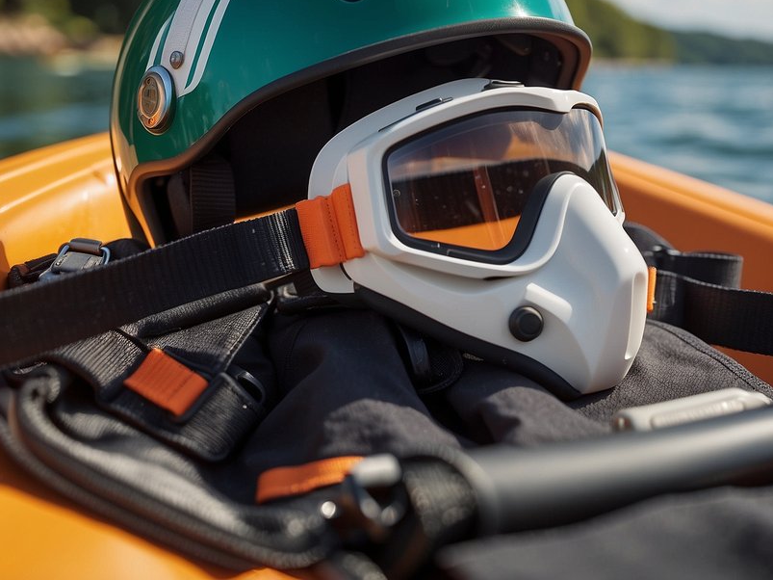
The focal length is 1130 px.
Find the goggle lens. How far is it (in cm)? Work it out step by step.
Position in the image: (489, 172)
Opposite edges: (391, 205), (602, 137)
Size in the image = sqrt((602 - 391)^2 + (205 - 137)^2) = 222 px
Physical size ≈ 10.9 cm
Depth = focal length * physical size / size in the image = 1130 * 10.9 / 222 = 55.5 cm
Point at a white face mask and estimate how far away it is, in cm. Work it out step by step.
Position in the image: (494, 228)
Opposite edges: (358, 120), (636, 348)
Size in the image = sqrt((636 - 358)^2 + (348 - 120)^2) = 360 px
Physical size ≈ 17.3 cm
Depth = focal length * physical size / size in the image = 1130 * 17.3 / 360 = 54.3 cm
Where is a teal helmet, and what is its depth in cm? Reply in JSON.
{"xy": [318, 42], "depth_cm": 57.9}
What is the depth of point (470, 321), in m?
0.534
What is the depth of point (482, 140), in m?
0.559
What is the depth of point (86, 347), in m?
0.514
